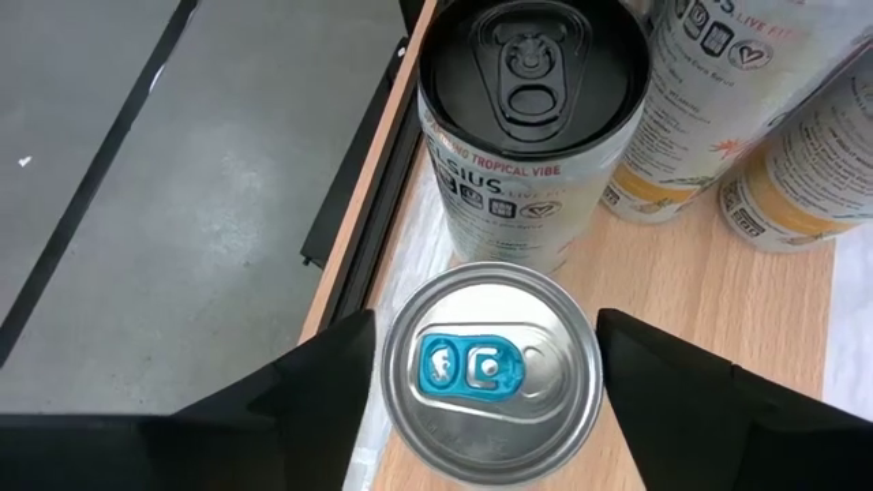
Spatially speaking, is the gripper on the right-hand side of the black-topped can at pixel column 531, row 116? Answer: no
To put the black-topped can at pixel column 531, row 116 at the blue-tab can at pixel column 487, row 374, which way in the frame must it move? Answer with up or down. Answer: down
